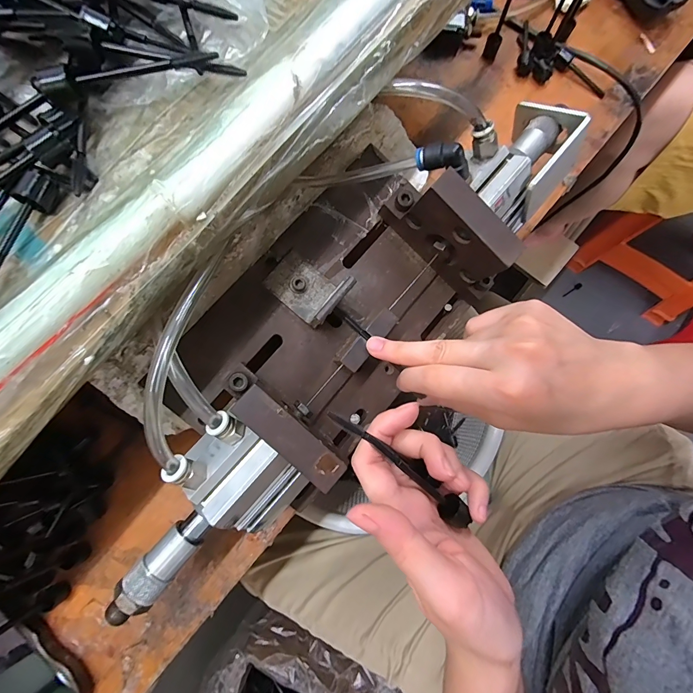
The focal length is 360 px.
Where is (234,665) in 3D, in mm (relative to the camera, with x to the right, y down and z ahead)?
(-148, 424, 471)

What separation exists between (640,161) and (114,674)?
0.845 metres

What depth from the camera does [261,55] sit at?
0.659 ft

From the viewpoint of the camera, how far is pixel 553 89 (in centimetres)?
37.0

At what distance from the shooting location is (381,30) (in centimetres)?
20.1

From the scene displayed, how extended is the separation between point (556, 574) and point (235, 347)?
0.324 metres

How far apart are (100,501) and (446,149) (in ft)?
1.153

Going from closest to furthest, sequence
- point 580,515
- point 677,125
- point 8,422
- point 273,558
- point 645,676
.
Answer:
point 8,422 < point 645,676 < point 580,515 < point 273,558 < point 677,125

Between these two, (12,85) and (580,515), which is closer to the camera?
(12,85)

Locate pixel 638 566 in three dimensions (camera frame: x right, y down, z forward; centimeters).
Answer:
(18.5, 14.0, 22.4)

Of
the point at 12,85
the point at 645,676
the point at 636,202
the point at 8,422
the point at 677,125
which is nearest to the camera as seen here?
the point at 8,422

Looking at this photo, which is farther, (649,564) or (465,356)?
(649,564)

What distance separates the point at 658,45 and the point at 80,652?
2.486 ft

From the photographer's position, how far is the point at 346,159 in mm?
296

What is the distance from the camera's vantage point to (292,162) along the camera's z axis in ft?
0.644

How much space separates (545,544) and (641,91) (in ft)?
1.515

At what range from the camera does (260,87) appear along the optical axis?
17.9 cm

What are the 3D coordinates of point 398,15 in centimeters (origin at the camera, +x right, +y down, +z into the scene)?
(2.9, -18.3, 20.3)

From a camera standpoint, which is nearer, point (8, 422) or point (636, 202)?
point (8, 422)

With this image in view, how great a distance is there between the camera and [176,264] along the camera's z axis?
176 mm

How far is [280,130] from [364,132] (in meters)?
0.143

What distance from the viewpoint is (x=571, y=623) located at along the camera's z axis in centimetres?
27.4

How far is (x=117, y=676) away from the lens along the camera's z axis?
0.254 metres
